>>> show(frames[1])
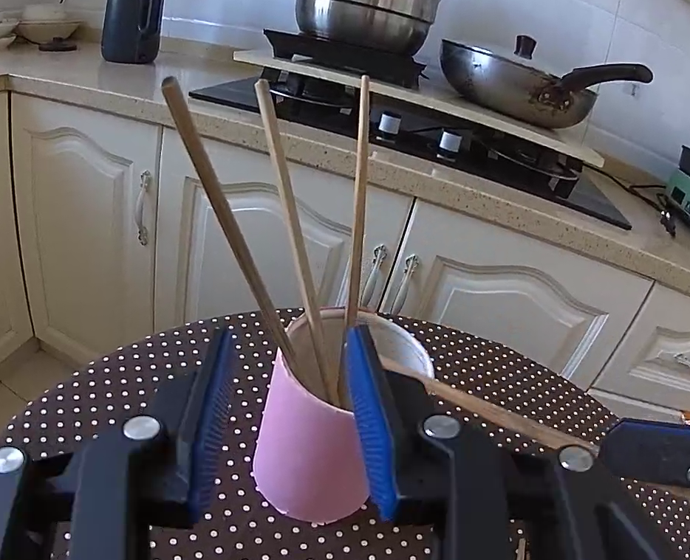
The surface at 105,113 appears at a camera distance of 0.65 m.
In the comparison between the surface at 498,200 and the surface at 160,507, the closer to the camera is the surface at 160,507.
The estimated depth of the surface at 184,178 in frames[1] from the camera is 0.68 m.
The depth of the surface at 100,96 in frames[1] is 0.64 m.
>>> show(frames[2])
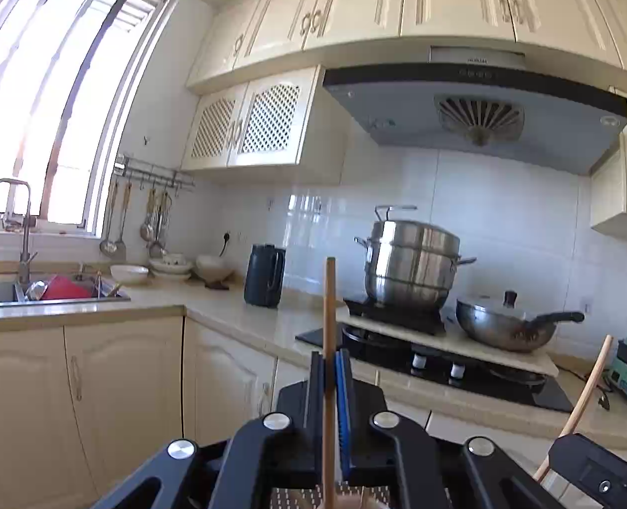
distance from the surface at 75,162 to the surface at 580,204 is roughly 2.12 m
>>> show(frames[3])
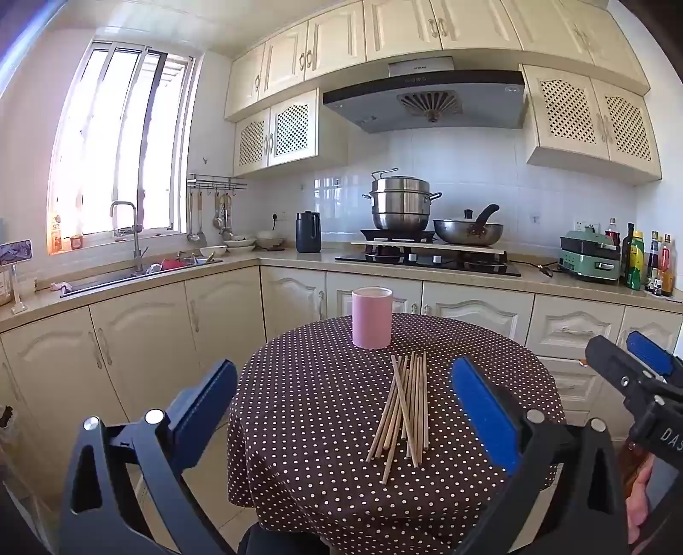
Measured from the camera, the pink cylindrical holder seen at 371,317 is 0.50 m away.
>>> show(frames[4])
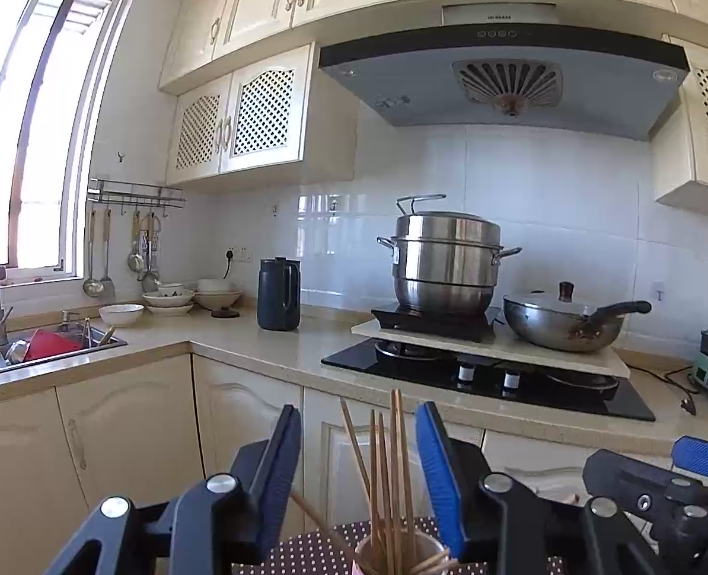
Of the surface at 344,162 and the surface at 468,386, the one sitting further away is the surface at 344,162.
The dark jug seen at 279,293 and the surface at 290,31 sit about 0.87 m from each other.
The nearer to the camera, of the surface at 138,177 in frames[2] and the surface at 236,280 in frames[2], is the surface at 138,177 in frames[2].
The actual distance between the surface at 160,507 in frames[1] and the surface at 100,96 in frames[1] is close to 0.76 m.
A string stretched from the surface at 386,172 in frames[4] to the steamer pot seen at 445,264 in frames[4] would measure 0.59 m.
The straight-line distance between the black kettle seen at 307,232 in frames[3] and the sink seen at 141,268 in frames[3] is 0.95 m.
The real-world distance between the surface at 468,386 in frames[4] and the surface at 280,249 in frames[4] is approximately 1.06 m.
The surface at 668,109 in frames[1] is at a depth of 0.93 m.
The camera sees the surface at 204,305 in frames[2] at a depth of 1.01 m.
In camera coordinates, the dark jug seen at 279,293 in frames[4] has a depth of 1.14 m.
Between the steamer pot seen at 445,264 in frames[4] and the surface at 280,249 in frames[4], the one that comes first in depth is the steamer pot seen at 445,264 in frames[4].
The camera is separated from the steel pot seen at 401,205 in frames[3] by 1.08 m.
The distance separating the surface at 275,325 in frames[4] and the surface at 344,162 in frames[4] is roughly 0.63 m.
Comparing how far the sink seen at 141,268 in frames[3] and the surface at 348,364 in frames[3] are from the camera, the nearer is the surface at 348,364 in frames[3].
